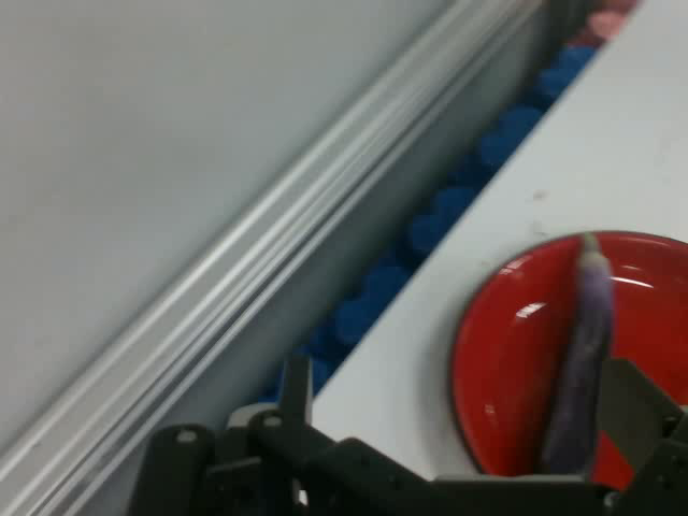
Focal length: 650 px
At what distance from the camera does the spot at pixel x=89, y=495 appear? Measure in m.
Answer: 0.475
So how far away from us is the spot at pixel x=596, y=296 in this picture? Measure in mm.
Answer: 464
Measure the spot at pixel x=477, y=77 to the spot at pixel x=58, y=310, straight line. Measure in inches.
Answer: 18.9
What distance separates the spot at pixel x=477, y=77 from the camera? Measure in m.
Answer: 0.702
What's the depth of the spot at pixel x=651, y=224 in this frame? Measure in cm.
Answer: 50.0
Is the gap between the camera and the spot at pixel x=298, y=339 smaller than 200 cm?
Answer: yes
